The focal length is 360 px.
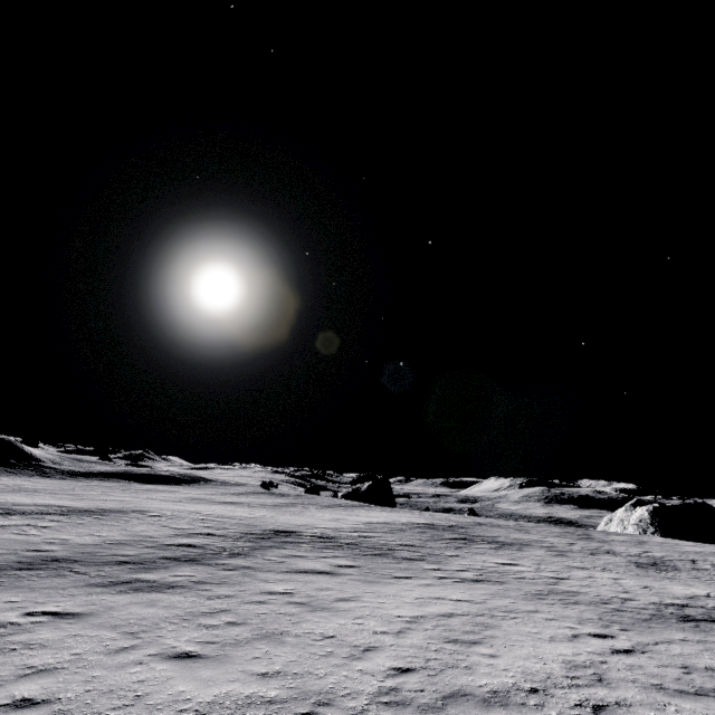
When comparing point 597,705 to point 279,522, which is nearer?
point 597,705

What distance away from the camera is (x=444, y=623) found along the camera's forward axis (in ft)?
31.2

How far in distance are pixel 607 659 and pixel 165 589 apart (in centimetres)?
1169

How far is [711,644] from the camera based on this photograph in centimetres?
959

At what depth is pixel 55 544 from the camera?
1533cm

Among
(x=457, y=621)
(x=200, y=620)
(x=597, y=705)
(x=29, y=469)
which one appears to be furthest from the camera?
(x=29, y=469)

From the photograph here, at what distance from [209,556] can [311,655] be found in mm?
10382

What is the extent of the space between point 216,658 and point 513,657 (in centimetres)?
616

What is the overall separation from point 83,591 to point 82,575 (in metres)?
1.91

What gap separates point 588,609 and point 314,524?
21.3 metres

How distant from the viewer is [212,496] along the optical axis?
48844 mm

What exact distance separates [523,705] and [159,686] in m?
5.90

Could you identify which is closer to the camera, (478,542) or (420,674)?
(420,674)

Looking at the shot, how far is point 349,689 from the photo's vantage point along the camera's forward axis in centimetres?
597

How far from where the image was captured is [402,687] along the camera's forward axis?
243 inches

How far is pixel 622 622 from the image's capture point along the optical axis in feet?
35.5

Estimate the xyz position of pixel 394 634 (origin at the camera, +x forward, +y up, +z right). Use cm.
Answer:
(856, -662, 90)

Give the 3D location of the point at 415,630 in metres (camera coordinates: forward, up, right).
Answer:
(8.88, -6.78, 1.43)

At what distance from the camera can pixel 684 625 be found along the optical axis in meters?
11.1

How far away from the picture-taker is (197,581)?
38.9ft

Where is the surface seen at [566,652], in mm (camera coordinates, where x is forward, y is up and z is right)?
(8172, -6755, 4788)

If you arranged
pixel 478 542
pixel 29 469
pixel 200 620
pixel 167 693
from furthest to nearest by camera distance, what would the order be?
pixel 29 469 > pixel 478 542 > pixel 200 620 > pixel 167 693

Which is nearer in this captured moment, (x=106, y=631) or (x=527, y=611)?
(x=106, y=631)
